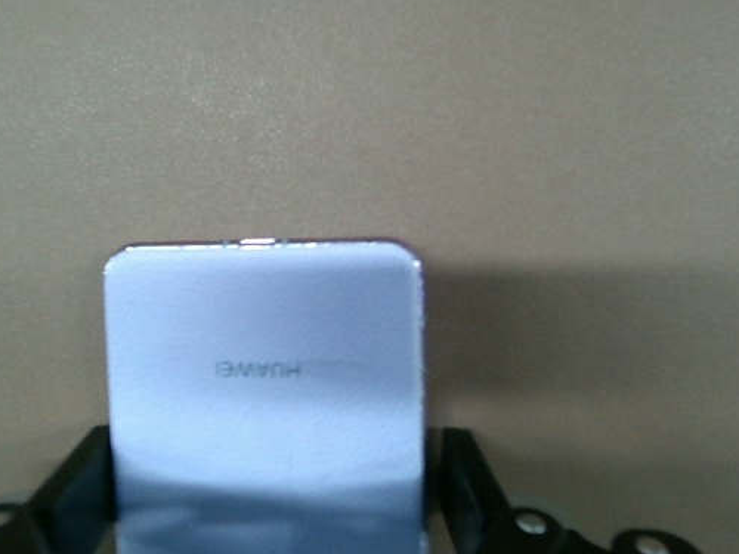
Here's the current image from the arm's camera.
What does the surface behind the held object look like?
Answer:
Plain, with a fine grainy texture
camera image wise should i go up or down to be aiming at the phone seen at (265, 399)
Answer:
Up.
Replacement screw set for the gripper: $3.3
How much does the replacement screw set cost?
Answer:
The replacement screw set costs $3.3.
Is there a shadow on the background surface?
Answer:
Yes, to the right
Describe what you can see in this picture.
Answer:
A pale, bluish-white Huawei device with rounded corners is held between two black gripper fingers, with its lettering upside down. Behind it is a plain brownish-grey surface, and a shadow falls to the right of the device.
